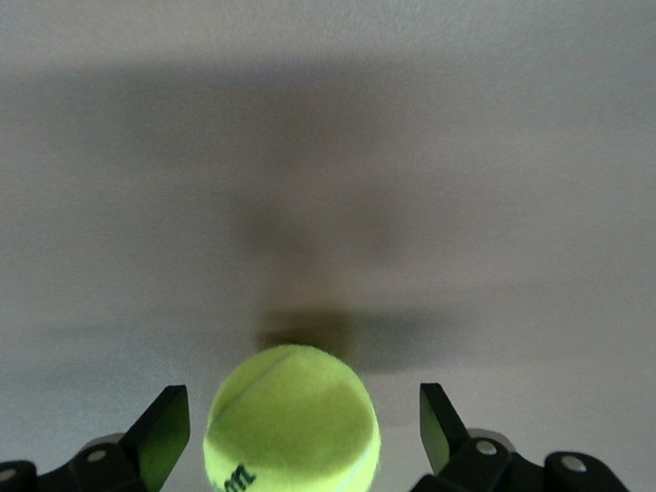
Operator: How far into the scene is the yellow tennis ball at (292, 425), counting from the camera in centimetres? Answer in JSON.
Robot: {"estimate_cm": 13.5}
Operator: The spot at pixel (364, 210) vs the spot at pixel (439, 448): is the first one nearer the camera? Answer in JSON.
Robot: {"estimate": false}
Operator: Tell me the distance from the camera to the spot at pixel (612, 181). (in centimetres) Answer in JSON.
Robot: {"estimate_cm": 14.0}
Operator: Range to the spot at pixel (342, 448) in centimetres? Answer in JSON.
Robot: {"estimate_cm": 13.5}
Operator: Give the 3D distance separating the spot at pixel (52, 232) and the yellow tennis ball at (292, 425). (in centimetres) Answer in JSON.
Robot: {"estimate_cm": 11.8}
